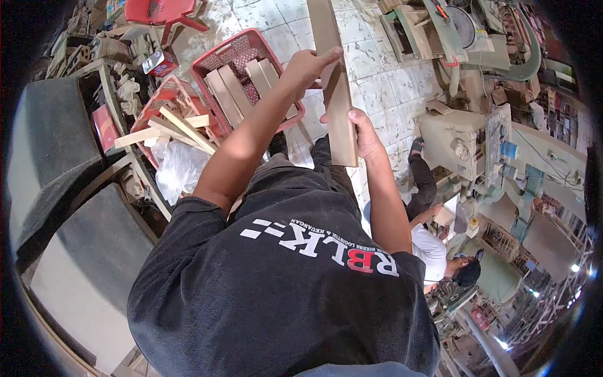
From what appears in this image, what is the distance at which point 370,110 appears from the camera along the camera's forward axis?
4.402 ft

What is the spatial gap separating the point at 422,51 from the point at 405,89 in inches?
17.44

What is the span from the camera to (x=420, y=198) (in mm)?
1247

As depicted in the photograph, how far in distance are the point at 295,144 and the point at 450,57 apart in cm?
124.6

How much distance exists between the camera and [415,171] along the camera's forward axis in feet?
4.619

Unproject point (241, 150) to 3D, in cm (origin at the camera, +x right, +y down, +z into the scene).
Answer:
(-10.6, -7.0, 30.9)

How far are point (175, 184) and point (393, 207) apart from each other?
2.386 feet

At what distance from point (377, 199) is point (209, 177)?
34.3 centimetres

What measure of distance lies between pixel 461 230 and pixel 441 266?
0.687m

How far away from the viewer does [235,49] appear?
0.879 m

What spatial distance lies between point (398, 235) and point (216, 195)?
37.7 cm

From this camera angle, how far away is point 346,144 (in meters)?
0.369

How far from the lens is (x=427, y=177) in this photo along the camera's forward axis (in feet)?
4.226

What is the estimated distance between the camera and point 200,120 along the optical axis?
1.971 ft

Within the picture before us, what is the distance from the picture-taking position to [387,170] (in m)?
0.397

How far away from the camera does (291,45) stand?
102.4cm

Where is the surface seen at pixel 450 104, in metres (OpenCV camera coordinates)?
(1.521, -0.914, 1.432)

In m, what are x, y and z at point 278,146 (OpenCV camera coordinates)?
(-0.182, -0.318, 1.338)
